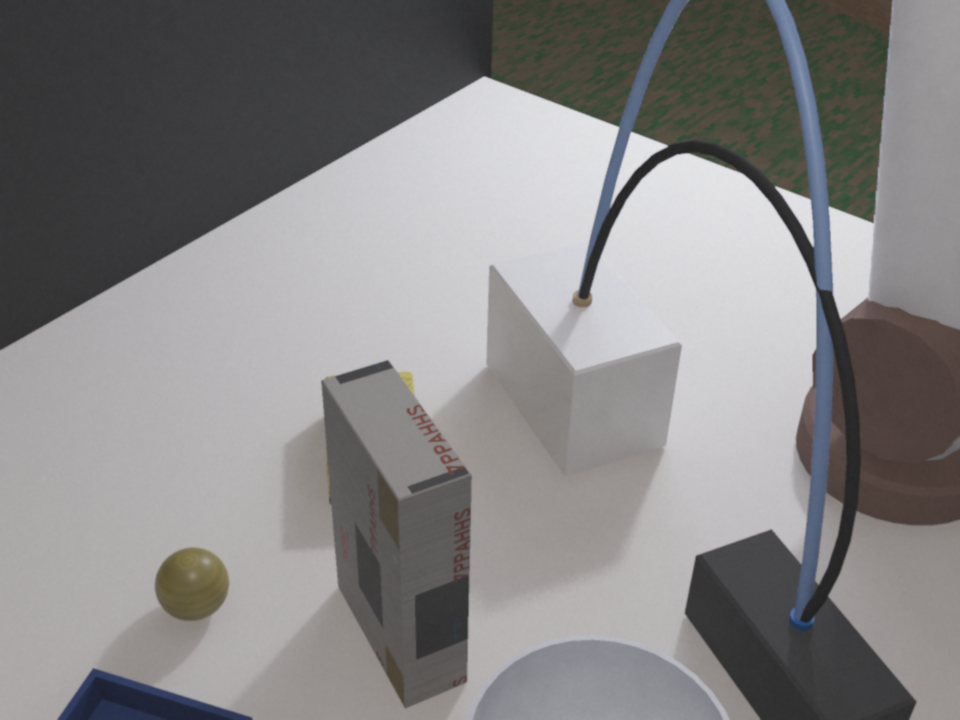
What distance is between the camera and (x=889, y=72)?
2.246ft

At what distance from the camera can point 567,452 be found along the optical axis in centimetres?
80.6

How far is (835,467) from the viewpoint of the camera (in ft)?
2.607

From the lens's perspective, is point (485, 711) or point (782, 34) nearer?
point (782, 34)

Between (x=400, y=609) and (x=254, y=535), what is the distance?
182mm

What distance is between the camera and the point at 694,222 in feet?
3.503

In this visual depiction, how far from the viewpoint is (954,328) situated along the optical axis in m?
0.728

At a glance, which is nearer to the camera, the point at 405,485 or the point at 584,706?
the point at 405,485

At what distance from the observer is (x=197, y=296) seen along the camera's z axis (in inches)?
38.21

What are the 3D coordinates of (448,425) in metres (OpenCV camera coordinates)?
(-0.022, 0.046, 0.860)

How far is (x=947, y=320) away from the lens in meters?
0.726

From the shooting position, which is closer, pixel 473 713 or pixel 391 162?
pixel 473 713

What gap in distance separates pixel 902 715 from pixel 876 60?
263.0cm

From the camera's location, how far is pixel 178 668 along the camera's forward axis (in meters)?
0.698

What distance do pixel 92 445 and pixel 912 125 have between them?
0.562 m

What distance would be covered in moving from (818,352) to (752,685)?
20.2cm

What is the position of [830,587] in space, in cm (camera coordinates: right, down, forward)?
(18.1, 11.7, 63.1)
